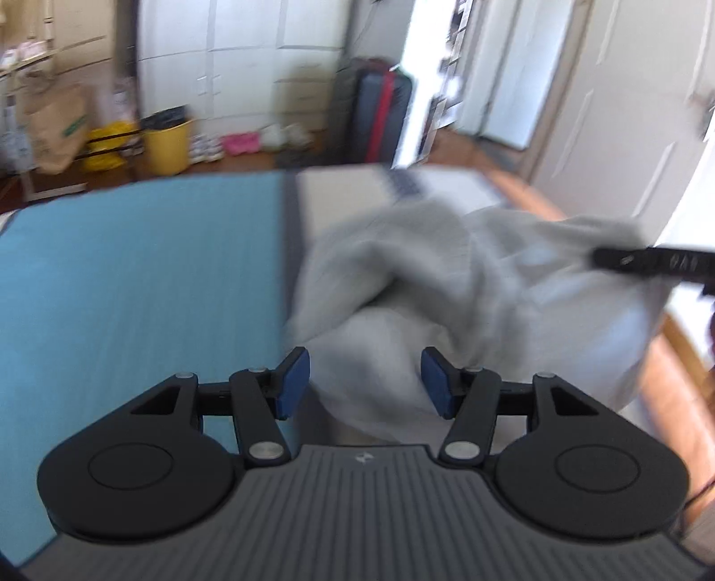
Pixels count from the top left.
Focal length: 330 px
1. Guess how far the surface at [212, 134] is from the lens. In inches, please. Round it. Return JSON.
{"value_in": 60}
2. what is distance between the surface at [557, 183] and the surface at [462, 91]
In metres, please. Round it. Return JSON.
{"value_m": 1.22}
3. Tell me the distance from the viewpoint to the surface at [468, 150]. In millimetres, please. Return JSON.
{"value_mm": 2091}
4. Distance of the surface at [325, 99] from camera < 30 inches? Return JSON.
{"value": false}
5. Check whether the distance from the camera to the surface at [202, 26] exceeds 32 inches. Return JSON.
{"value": true}
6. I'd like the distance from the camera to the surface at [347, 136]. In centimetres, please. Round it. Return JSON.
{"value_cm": 105}
